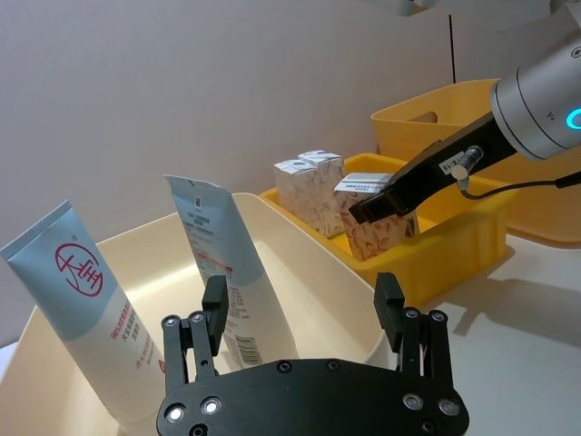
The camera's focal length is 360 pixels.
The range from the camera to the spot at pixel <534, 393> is 0.23 m.
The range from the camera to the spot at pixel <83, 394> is 0.32 m.
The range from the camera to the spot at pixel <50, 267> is 0.20 m.
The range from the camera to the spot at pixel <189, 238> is 0.24 m.
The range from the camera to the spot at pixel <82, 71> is 0.38 m.
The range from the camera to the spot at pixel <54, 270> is 0.20 m.
